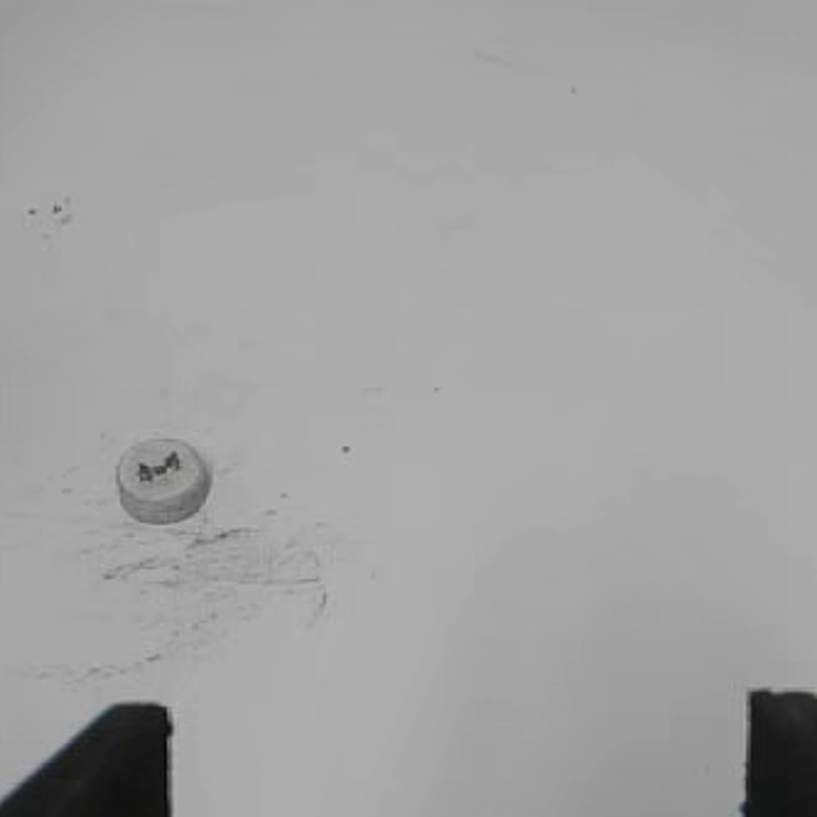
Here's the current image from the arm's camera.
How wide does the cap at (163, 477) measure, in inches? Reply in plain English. A grasp on the cap at (163, 477) requires a jaw opening of about 1.2 inches.
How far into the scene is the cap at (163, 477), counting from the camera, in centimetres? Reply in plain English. From the lens, the cap at (163, 477) is about 41.7 centimetres away.
